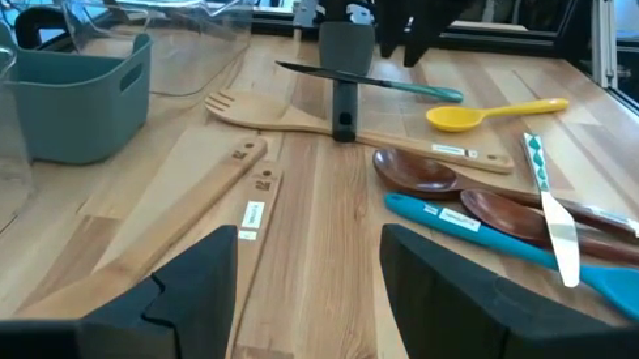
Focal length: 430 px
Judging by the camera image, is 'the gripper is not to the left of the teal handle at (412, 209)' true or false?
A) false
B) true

A) false

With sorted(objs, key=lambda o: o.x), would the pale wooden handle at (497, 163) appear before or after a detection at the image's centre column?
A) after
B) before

A) after

